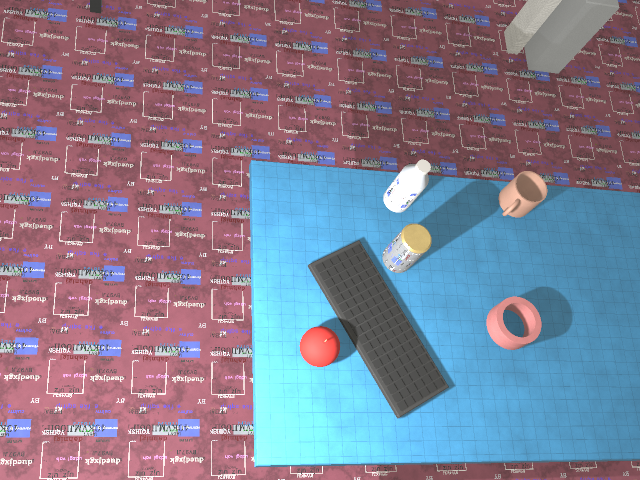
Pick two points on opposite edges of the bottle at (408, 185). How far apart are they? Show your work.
Real size ≈ 5.9 cm
Edge pixels: (397, 176), (419, 194)
Apparent size = √((419 - 397)² + (194 - 176)²) = 28 px
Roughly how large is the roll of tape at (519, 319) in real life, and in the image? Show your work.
Real size ≈ 11.3 cm
Edge pixels: (490, 334), (537, 311)
Apparent size = √((537 - 490)² + (334 - 311)²) = 52 px
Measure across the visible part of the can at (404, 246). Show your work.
Real size ≈ 6.3 cm
Edge pixels: (395, 237), (417, 259)
Apparent size = √((417 - 395)² + (259 - 237)²) = 31 px
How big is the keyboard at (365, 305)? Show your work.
Real size ≈ 35.4 cm
Edge pixels: (334, 252), (422, 402)
Apparent size = √((422 - 334)² + (402 - 252)²) = 174 px
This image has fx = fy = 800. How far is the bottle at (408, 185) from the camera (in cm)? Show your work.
Distance from the camera = focal length · real size / apparent size = 800 · 5.9 / 28 = 168.6 cm
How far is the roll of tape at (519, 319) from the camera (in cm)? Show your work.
Distance from the camera = focal length · real size / apparent size = 800 · 11.3 / 52 = 173.8 cm
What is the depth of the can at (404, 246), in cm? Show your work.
Distance from the camera = focal length · real size / apparent size = 800 · 6.3 / 31 = 162.6 cm
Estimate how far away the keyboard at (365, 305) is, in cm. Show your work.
Distance from the camera = focal length · real size / apparent size = 800 · 35.4 / 174 = 162.8 cm
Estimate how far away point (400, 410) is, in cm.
158.4
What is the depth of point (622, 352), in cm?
179.0
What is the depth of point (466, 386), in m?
1.657
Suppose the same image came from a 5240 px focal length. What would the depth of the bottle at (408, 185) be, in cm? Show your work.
Distance from the camera = focal length · real size / apparent size = 5240 · 5.9 / 28 = 1104.1 cm
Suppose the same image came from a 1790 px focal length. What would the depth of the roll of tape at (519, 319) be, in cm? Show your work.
Distance from the camera = focal length · real size / apparent size = 1790 · 11.3 / 52 = 389.0 cm
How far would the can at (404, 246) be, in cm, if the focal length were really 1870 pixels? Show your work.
Distance from the camera = focal length · real size / apparent size = 1870 · 6.3 / 31 = 380.0 cm
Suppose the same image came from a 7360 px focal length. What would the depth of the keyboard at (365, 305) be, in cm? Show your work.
Distance from the camera = focal length · real size / apparent size = 7360 · 35.4 / 174 = 1497.4 cm
